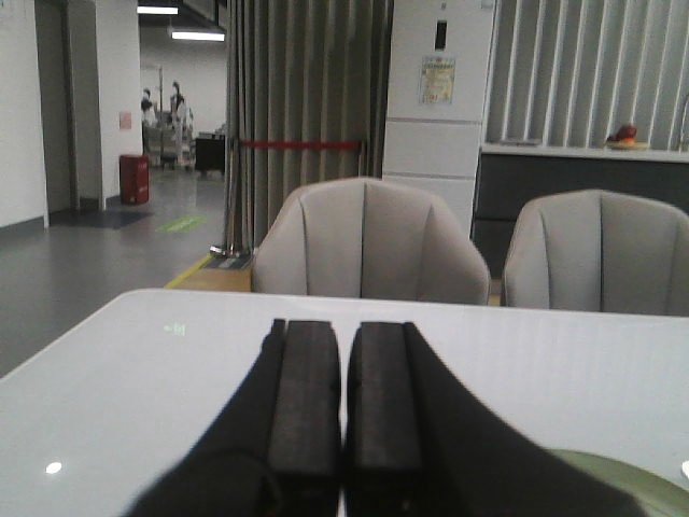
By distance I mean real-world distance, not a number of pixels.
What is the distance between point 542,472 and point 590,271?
121.5 cm

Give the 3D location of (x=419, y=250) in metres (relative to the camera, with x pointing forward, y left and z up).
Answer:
(1.138, -0.160, -0.034)

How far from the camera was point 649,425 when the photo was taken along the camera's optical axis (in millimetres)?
537

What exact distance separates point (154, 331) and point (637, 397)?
592 millimetres

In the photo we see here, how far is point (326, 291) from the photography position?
113.8cm

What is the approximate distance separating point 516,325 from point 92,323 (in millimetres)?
602

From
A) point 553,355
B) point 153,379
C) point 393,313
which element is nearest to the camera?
point 153,379

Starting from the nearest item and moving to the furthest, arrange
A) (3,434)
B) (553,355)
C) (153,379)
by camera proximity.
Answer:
(3,434), (153,379), (553,355)

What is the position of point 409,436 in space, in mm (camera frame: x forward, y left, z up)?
(80, -10, -31)

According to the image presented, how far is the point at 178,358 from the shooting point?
0.638 m

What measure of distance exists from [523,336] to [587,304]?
0.485m

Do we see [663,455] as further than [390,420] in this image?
Yes

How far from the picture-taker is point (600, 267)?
1172 mm

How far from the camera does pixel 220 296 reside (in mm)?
846

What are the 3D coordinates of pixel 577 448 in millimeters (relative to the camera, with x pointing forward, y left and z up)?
(494, -215, -198)

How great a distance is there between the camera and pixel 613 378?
64.2cm

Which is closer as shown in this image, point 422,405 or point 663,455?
point 422,405

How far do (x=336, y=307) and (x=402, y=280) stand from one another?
339 mm

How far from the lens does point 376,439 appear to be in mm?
79

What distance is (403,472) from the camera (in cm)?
7.4

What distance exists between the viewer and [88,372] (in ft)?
1.942

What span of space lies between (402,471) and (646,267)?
48.63 inches
